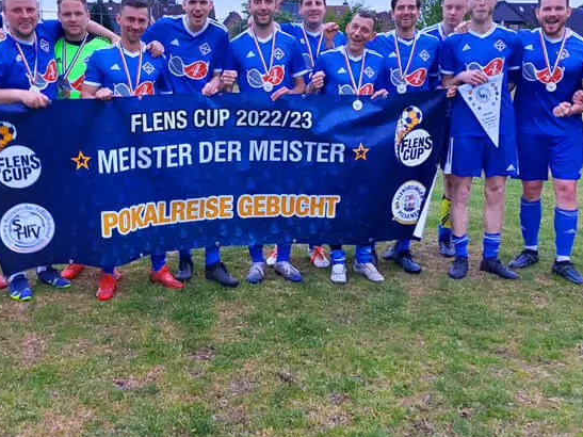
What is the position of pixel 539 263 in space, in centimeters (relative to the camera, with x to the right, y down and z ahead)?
(239, 43, 613)

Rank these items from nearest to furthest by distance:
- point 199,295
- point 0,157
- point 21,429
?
point 21,429 < point 0,157 < point 199,295

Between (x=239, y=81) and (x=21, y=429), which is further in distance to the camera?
(x=239, y=81)

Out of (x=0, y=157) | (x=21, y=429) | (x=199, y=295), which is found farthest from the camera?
(x=199, y=295)

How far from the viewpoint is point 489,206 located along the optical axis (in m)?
5.71

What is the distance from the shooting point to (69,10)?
466 centimetres

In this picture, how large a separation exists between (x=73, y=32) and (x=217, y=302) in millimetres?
2479

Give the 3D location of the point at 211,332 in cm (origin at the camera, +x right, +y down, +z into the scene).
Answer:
(-57, 80, 433)

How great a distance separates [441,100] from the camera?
5.33 metres

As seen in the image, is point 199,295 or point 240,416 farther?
point 199,295

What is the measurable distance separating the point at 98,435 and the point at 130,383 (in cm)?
55

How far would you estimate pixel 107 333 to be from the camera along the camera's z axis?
4.25 m

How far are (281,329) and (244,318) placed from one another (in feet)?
1.11

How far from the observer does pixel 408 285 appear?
5.45 metres

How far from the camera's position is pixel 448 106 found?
544 centimetres

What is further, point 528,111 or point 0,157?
point 528,111

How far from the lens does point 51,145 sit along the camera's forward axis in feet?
14.2

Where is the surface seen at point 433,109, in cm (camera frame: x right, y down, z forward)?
(122, -95, 533)

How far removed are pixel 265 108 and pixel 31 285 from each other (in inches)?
99.7

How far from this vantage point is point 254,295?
504cm

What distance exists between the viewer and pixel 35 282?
5.20m

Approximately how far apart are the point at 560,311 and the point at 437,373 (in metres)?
1.61

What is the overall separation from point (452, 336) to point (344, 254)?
65.2 inches
